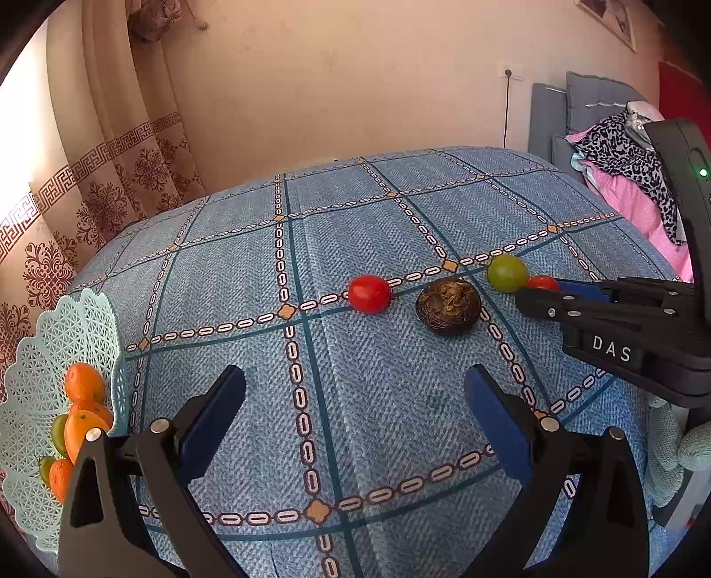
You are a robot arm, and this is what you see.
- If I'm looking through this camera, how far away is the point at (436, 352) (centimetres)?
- about 15.6 centimetres
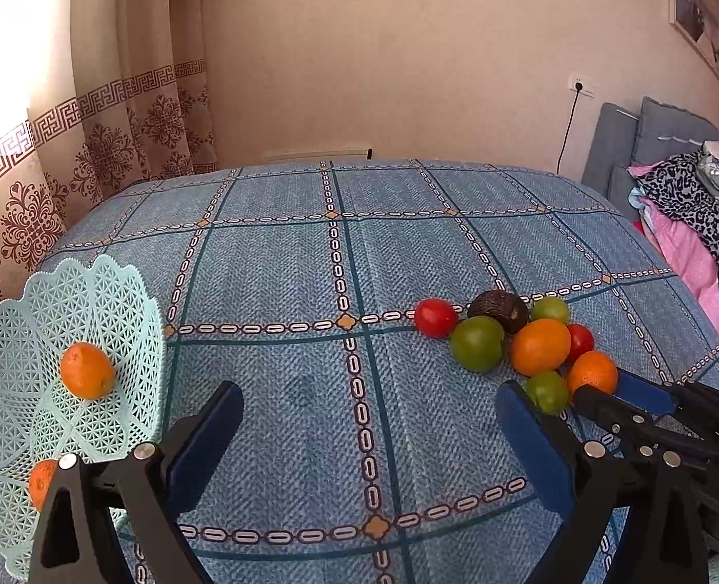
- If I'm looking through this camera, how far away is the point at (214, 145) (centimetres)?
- about 100.8 centimetres
